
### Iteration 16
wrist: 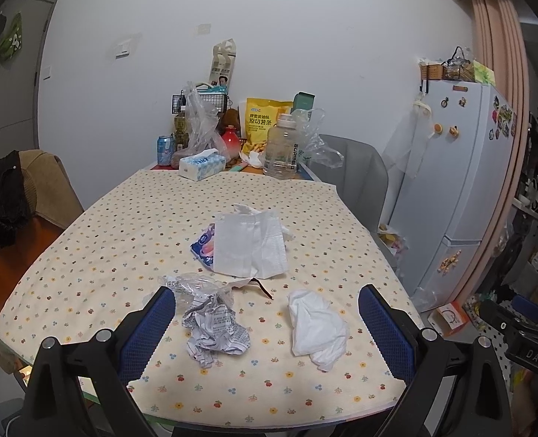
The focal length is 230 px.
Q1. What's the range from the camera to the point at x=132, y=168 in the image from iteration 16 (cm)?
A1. 115.7 cm.

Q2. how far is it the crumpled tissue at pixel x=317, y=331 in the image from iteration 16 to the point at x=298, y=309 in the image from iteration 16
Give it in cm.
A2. 3.4 cm.


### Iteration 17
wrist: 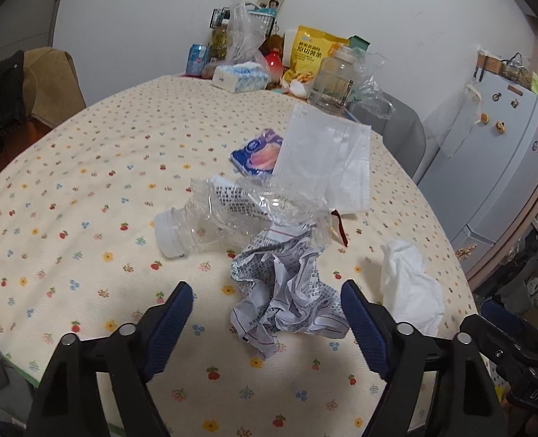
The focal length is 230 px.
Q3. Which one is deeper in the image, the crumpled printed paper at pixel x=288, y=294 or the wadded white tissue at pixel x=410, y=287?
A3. The wadded white tissue.


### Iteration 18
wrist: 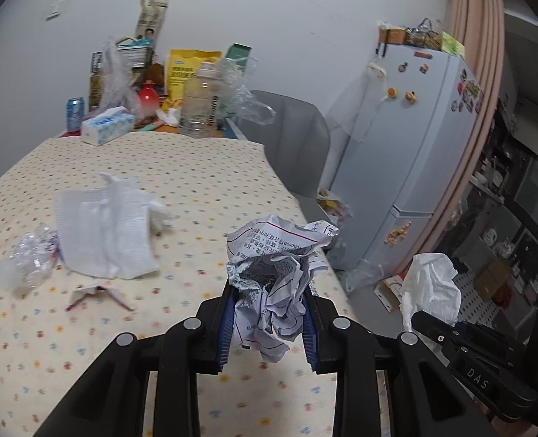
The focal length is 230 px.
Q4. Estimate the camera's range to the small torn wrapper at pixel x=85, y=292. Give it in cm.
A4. 15.9 cm.

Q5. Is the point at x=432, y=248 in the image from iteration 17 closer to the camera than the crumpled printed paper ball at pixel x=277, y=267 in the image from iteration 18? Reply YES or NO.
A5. NO.

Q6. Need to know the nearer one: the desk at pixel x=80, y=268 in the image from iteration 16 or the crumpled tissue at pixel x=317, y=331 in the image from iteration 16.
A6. The crumpled tissue.

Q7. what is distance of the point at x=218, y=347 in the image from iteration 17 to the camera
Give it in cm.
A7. 11.4 cm.

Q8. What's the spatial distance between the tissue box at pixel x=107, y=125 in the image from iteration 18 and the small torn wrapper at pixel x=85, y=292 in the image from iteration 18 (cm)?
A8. 46.9 cm.

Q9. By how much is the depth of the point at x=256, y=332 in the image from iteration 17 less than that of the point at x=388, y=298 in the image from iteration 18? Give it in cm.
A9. 111.6 cm.

